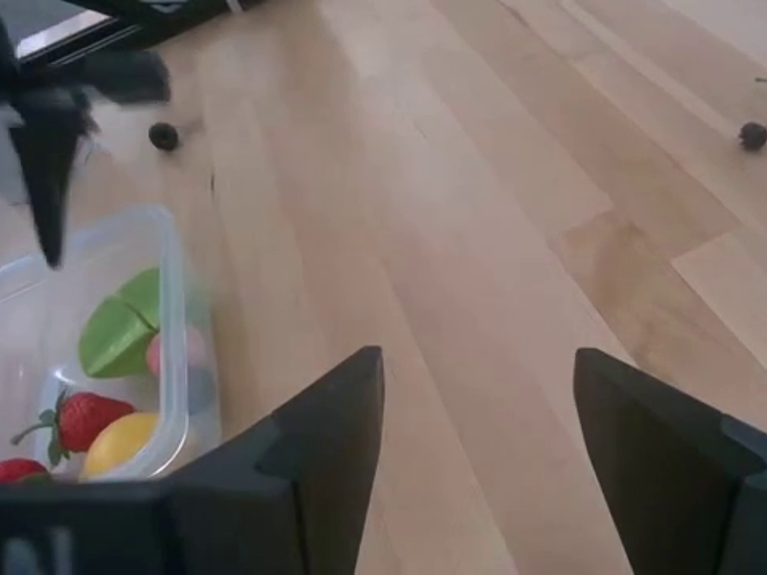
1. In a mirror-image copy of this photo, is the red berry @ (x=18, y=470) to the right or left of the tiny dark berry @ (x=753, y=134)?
right
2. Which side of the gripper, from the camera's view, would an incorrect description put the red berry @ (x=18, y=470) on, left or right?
right
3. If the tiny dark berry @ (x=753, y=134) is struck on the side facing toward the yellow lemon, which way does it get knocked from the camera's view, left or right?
right
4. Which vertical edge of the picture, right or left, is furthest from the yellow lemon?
right
